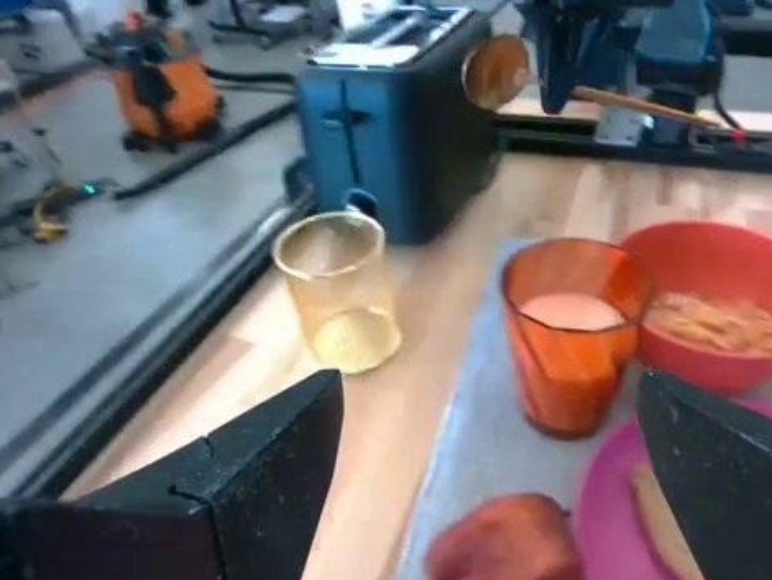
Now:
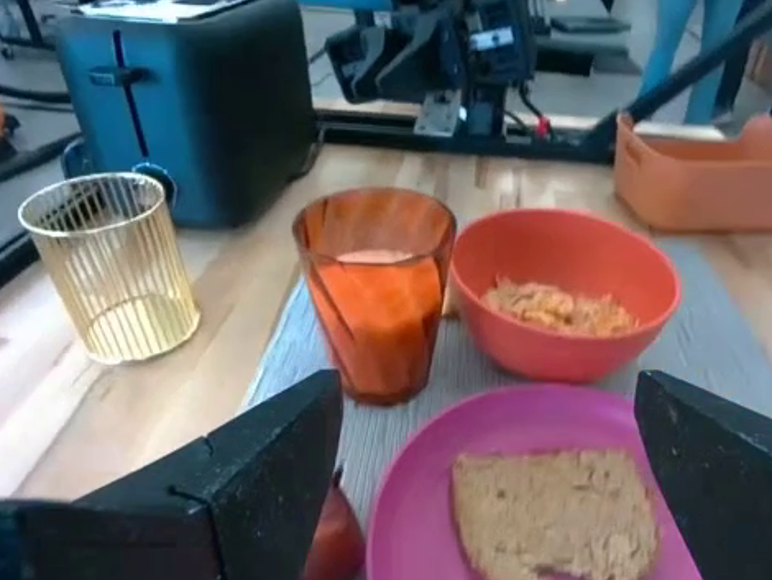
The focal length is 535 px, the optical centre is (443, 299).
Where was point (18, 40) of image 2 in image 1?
[227, 26]
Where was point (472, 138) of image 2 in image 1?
[657, 147]
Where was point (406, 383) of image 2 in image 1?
[594, 419]
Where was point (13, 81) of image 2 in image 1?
[222, 65]
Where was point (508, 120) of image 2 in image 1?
[697, 128]
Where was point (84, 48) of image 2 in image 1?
[316, 96]
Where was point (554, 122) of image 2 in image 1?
[750, 127]
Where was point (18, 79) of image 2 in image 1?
[225, 63]
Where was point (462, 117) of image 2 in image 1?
[647, 123]
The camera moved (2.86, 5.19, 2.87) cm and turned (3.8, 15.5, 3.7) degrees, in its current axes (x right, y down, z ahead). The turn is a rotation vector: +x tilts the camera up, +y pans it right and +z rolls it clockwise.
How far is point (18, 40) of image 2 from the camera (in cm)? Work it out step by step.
Same point in image 1: (227, 26)
Lens distortion: small
With the camera's turn undone = (227, 26) rotated by (-3.8, -15.5, -3.7) degrees = (24, 49)
Shift in y = 49 − 40 = 9 px, too small to triangulate
Estimated depth ≈ 356.3 cm
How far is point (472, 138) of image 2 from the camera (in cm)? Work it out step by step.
Same point in image 1: (657, 147)
Lens distortion: small
With the camera's turn undone = (657, 147) rotated by (-3.8, -15.5, -3.7) degrees = (492, 185)
Shift in y = 185 − 138 = 47 px
Pixels from centre = 185 − 299 = -114 px
Depth = (focal length × move down − pixels from centre × move ahead) / shift = (535 × 5.19 − (-114) × 2.87) / 47 = (2776.65 − (-327.18)) / 47 = 3103.83 / 47 = 66.0 cm
